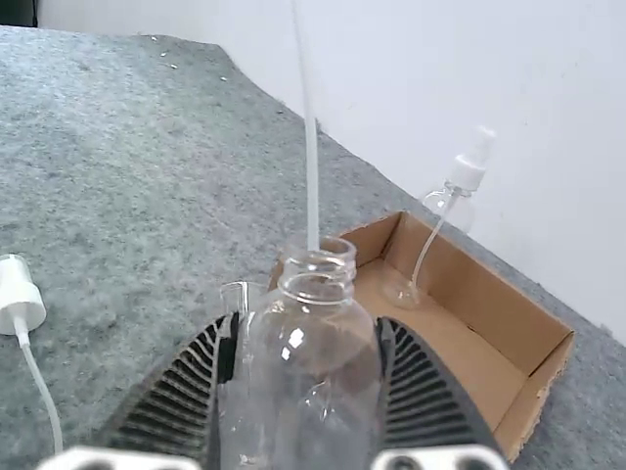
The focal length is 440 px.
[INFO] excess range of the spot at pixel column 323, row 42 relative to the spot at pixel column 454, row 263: 26.6 centimetres
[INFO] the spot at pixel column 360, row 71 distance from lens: 62.7 centimetres
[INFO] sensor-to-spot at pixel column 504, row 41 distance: 49.7 centimetres
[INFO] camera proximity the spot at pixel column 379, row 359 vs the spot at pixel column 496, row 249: The spot at pixel column 379, row 359
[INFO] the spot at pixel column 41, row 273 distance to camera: 28.7 centimetres
